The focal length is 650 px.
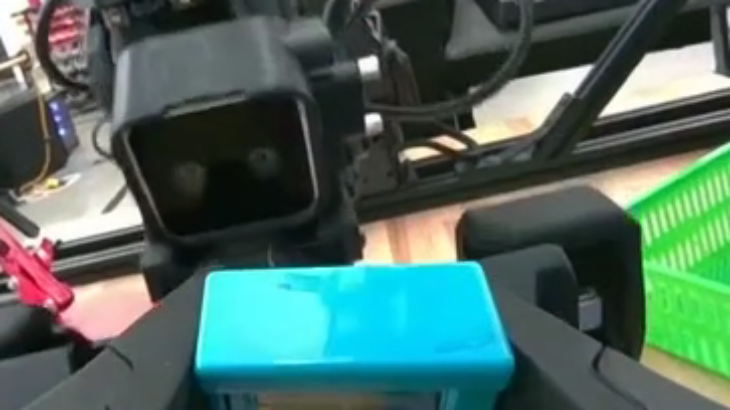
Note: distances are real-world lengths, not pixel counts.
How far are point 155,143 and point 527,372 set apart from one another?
0.308ft

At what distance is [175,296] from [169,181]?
0.06m

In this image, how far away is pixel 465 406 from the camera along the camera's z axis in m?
0.08

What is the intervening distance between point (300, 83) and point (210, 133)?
0.02 metres

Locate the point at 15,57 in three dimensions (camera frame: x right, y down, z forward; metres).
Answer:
(-2.598, -1.097, 4.497)

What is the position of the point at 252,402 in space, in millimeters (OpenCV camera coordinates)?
(-13, 22, 73)

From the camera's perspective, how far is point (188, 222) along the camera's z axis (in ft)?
0.51

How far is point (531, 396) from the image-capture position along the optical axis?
0.07 m

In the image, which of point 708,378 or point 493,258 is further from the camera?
point 708,378

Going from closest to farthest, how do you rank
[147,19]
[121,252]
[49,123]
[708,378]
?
1. [147,19]
2. [708,378]
3. [121,252]
4. [49,123]

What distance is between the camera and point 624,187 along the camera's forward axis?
51.6 cm

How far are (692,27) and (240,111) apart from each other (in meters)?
0.79

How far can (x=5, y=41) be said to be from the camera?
4447 millimetres

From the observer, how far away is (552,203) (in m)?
0.17

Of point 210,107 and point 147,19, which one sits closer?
point 210,107

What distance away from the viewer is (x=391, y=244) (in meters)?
0.51

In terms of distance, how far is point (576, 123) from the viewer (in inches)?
21.24

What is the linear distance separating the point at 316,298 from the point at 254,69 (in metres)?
0.08

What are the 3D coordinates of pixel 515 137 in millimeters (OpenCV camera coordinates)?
(133, -61, 606)

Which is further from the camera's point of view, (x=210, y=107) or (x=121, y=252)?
(x=121, y=252)

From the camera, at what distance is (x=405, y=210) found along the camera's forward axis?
55.1cm

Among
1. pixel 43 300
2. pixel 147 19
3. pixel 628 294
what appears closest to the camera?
pixel 628 294

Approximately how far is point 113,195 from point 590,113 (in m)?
3.49
